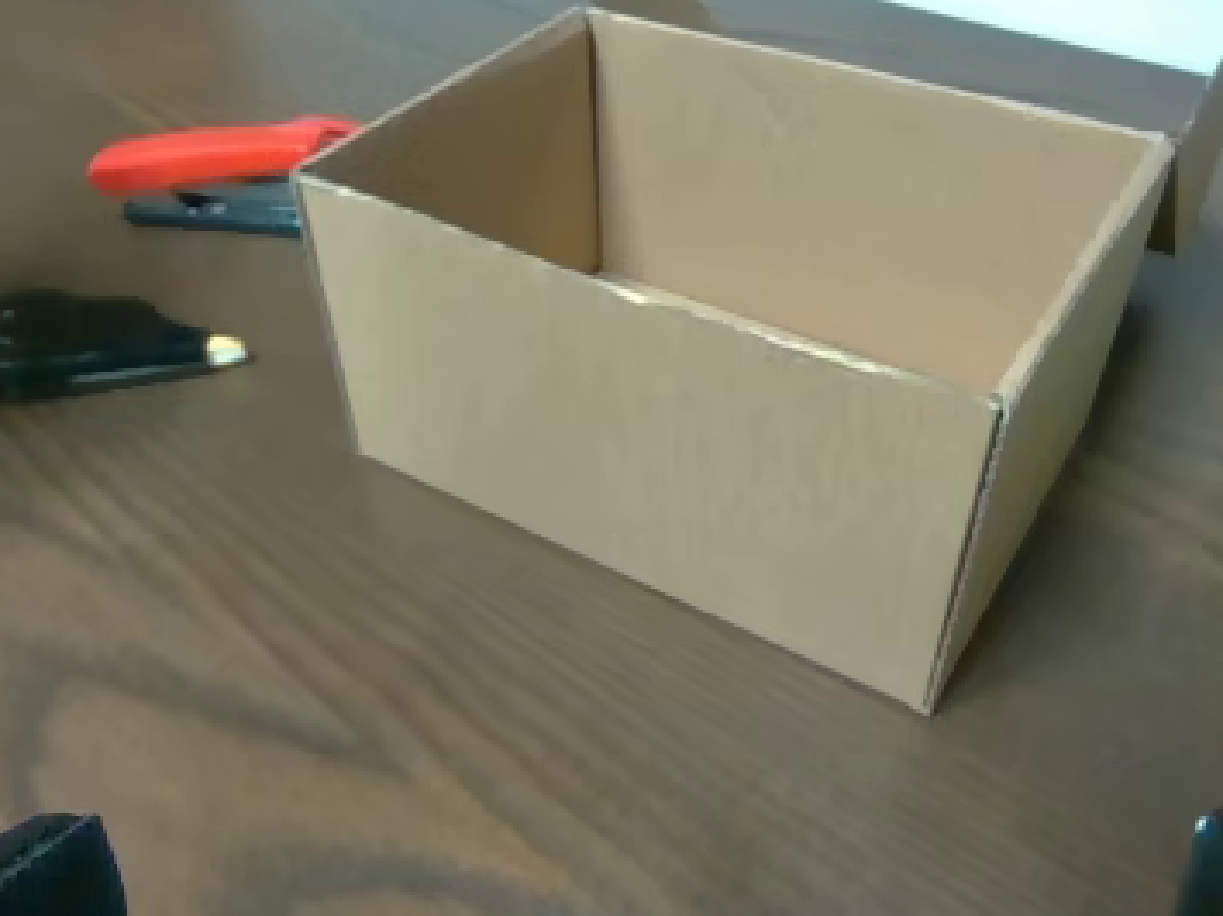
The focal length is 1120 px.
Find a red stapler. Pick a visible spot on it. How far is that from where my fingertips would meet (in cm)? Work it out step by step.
Where the fingertips would meet: pixel (638, 898), depth ≈ 9.5 cm
Red stapler: pixel (204, 180), depth ≈ 44.2 cm
Ahead = object depth − fingertip depth = 44.2 − 9.5 = 34.7 cm
Right of the fingertips ≈ -17.3 cm
Down from the fingertips ≈ -15.7 cm
Total distance = √(ahead² + right² + down²) = √(34.7² + (-17.3)² + (-15.7)²) = 41.8 cm
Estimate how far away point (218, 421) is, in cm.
36.9
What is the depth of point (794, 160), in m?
0.356
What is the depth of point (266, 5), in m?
0.653
